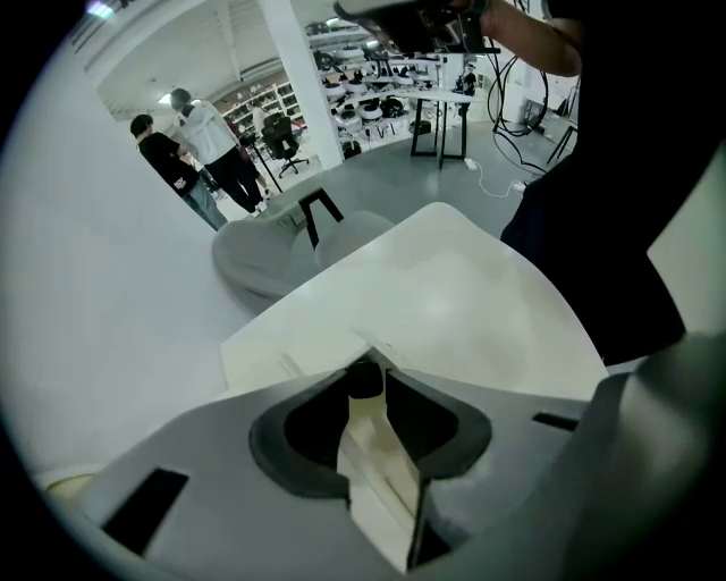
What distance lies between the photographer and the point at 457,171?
5.088ft

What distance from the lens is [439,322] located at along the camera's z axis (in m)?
0.174

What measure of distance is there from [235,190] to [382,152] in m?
1.929

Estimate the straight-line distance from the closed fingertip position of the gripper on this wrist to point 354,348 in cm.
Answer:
2.2

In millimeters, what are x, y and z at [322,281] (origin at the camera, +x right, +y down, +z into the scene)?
(-61, -7, 233)

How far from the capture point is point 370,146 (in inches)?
85.74

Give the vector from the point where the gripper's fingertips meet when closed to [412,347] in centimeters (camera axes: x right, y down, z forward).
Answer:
(3.9, 0.9, 5.7)

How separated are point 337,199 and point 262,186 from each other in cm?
126.7

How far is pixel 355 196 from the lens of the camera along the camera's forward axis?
63.08 inches

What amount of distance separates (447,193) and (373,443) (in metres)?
1.808

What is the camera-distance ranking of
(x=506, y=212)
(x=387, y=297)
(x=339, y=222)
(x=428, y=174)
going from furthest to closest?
(x=428, y=174) → (x=506, y=212) → (x=339, y=222) → (x=387, y=297)

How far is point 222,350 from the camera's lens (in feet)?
0.680

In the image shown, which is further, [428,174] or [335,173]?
[335,173]

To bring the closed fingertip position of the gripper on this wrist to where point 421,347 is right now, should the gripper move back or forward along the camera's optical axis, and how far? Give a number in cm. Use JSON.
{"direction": "forward", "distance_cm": 5.5}

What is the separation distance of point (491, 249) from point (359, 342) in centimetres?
21.9

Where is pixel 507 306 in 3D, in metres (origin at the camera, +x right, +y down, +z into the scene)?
(0.162, 0.023, 0.165)

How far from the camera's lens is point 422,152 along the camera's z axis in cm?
177.0

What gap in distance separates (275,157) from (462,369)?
3652 mm

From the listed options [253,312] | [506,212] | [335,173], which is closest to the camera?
[253,312]

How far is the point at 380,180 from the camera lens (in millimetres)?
1662

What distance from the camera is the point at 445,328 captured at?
0.170m

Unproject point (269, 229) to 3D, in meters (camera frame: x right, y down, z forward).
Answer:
(-0.325, -0.191, 0.510)

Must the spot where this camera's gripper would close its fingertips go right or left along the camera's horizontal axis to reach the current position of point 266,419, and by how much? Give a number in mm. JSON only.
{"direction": "left", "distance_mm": 46}

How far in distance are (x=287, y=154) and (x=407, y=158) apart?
2150mm

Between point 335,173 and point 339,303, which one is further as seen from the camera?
point 335,173

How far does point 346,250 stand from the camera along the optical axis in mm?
694
